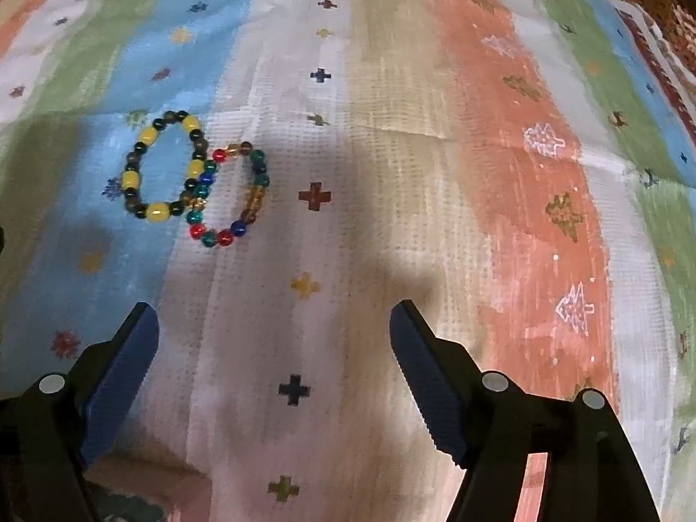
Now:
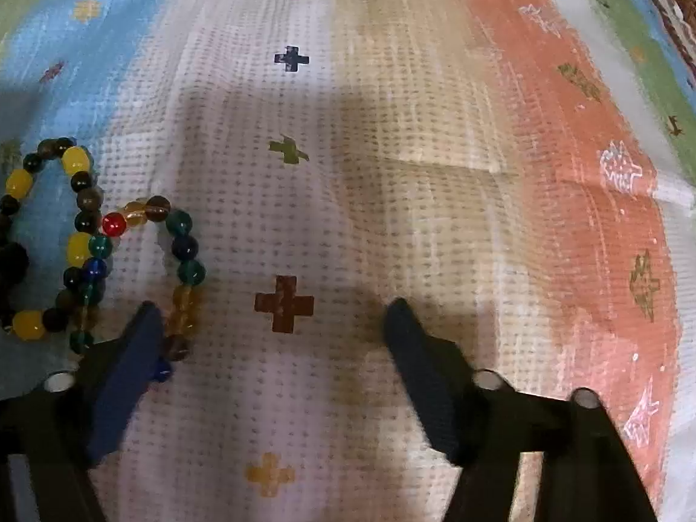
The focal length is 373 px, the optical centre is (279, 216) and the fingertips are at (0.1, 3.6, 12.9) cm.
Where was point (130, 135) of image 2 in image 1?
[226, 112]
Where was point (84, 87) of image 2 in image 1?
[192, 85]
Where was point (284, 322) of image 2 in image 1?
[314, 206]
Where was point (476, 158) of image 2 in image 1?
[430, 130]
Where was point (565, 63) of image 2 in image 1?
[510, 75]
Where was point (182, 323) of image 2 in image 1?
[256, 206]
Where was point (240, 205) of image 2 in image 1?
[291, 147]
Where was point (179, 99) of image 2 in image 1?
[255, 94]
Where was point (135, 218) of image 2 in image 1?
[233, 152]
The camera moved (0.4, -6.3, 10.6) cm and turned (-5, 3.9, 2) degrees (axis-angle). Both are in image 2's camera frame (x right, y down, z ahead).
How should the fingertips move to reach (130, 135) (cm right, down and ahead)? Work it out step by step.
Match in image 1: (226, 112)
Lens distortion: too large to triangulate
Depth ≈ 14.9 cm
Right of the camera ≈ -6.5 cm
Down from the camera ≈ -3.5 cm
From the fingertips = (right, down, depth) − fingertips = (-6.5, -3.5, 14.9) − (0.1, 3.6, 12.9) = (-6.6, -7.1, 2.0) cm
Would the fingertips close on that exact spot? no
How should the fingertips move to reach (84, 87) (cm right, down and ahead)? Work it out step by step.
Match in image 1: (192, 85)
Lens distortion: too large to triangulate
Depth ≈ 16.3 cm
Right of the camera ≈ -9.9 cm
Down from the camera ≈ -6.5 cm
From the fingertips = (right, down, depth) − fingertips = (-9.9, -6.5, 16.3) − (0.1, 3.6, 12.9) = (-10.0, -10.1, 3.4) cm
Would the fingertips close on that exact spot? no
